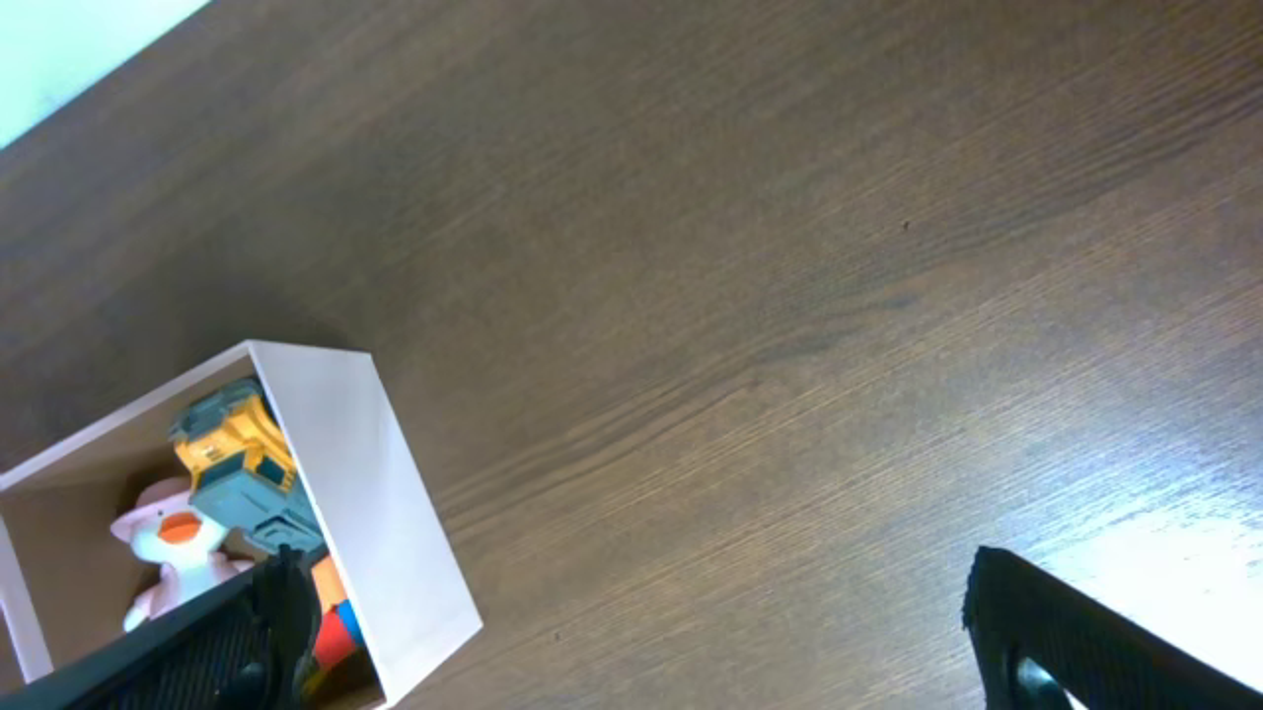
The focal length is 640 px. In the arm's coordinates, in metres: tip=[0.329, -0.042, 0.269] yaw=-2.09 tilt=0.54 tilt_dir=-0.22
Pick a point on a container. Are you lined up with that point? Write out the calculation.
Container: pixel (375, 492)
Where the gripper would land: (711, 455)
Offset right in the picture ≈ -0.177 m
Offset up in the picture ≈ -0.021 m
Picture right, in the arm's axes = (cos(yaw), sin(yaw)) = (cos(-2.09), sin(-2.09)) = (-0.496, -0.868)
Picture up, in the arm's axes = (-sin(yaw), cos(yaw)) = (0.868, -0.496)
Move = offset right × picture right + offset up × picture up = -0.177 × (-0.496, -0.868) + (-0.021) × (0.868, -0.496) = (0.070, 0.164) m
Target = tip + move = (0.329, -0.042) + (0.070, 0.164) = (0.399, 0.122) m
Distance to move = √(0.070² + 0.164²) = 0.178 m
Lined up (within 0.02 m)? 0.178 ≥ 0.02, so no
